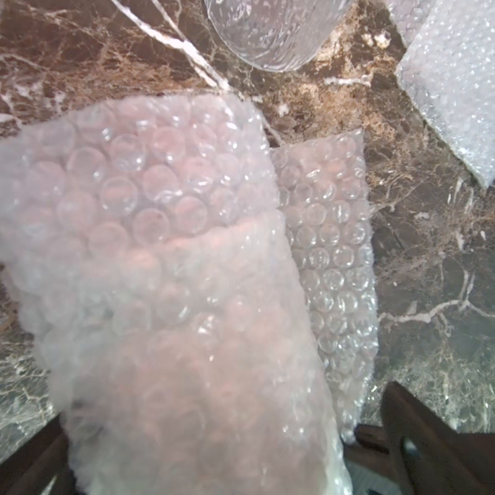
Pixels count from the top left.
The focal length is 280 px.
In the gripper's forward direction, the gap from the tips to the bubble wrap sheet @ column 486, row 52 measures 21.9cm.
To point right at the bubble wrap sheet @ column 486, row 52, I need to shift 20.9cm to the right and 11.5cm up.
